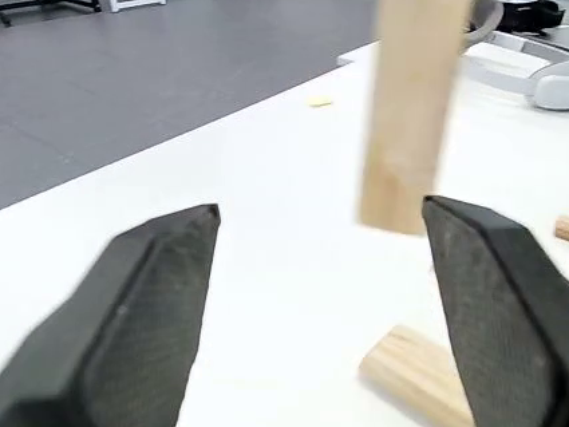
How far away does pixel [482, 265] sit from the point where this was shot?
Answer:
6.9 centimetres
the depth at pixel [568, 72]?
Answer:
54.3 centimetres
What is the range offset of pixel [544, 101] behind pixel [435, 163]?
Answer:
42.8 centimetres
For this image, determine the depth of pixel [68, 304].
Answer:
6.2 centimetres
Work out which of pixel [206, 210] and pixel [392, 70] is closer to the camera.
Answer:
pixel [206, 210]
